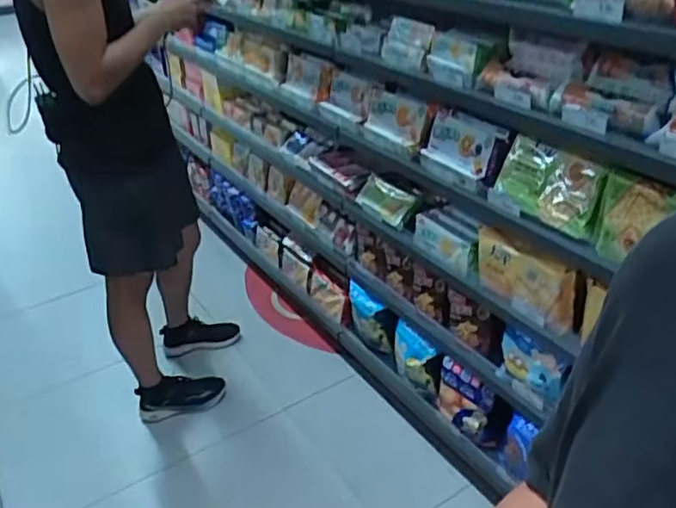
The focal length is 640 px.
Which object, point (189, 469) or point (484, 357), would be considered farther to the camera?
point (189, 469)

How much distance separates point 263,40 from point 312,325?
1.170 metres

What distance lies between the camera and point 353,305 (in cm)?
216.0

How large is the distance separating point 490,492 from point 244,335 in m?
1.138

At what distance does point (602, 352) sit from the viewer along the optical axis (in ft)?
1.099

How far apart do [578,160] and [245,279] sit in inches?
67.53

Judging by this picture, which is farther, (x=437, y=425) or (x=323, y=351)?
(x=323, y=351)

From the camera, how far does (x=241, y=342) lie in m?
2.455

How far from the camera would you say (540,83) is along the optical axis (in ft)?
4.205

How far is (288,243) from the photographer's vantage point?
261.5 cm

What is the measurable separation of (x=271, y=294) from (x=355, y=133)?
2.920 ft

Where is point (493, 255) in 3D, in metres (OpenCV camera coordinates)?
(0.369, 0.003, 1.524)

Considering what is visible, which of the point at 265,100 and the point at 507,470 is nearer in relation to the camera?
the point at 507,470

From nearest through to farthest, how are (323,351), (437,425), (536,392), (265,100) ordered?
1. (536,392)
2. (437,425)
3. (323,351)
4. (265,100)

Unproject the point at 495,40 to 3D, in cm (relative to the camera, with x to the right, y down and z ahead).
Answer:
(35.6, -48.2, 144.3)

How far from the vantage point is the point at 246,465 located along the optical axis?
1982mm

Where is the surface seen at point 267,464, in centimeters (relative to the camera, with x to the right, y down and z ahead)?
(-21.6, 64.9, 197.8)

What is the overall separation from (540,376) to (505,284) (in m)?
0.240

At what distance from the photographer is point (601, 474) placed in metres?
0.293

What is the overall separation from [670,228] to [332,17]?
6.373 feet

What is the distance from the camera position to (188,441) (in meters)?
2.051

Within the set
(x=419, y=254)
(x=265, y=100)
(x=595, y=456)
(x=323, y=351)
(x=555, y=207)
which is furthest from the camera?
(x=265, y=100)

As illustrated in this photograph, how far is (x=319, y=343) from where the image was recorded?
7.926ft
